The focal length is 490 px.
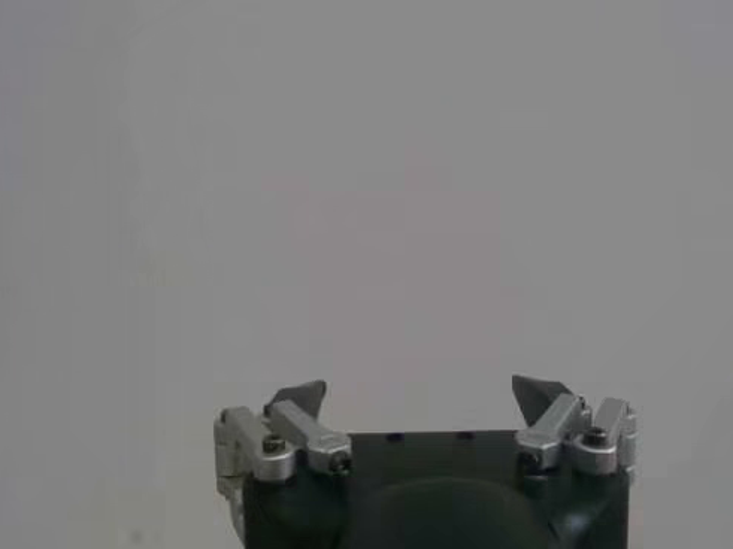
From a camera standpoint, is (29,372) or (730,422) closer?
(730,422)

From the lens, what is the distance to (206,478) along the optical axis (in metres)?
0.444

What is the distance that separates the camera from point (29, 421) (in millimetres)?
471

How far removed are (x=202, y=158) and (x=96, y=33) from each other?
0.136 metres

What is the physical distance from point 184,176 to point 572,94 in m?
0.358

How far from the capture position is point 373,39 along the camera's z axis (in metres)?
0.448

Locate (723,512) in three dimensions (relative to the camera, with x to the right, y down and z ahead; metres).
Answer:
(0.275, 0.183, 0.350)

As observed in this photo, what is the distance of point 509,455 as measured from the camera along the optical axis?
151 millimetres

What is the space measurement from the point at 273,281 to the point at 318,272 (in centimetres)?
4.2

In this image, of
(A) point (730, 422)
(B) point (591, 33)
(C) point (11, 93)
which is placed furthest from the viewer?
(C) point (11, 93)

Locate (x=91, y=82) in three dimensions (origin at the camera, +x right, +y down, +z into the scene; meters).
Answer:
(-0.242, -0.170, 0.457)

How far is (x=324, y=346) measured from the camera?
1.424 feet

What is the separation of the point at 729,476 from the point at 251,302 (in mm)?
417

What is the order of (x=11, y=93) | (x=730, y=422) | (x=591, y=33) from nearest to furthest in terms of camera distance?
(x=730, y=422) → (x=591, y=33) → (x=11, y=93)

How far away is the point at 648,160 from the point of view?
39.6 centimetres

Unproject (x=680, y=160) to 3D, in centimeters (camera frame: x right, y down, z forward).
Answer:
(26.3, -9.6, 39.1)

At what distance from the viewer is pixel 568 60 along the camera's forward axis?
0.423 meters

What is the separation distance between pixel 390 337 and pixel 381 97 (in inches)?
8.48

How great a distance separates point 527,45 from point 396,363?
1.003ft

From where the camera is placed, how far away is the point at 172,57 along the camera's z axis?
0.468 m

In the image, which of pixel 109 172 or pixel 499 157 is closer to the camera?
pixel 499 157

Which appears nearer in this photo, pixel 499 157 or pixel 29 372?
pixel 499 157

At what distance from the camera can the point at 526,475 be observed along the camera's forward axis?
142 mm
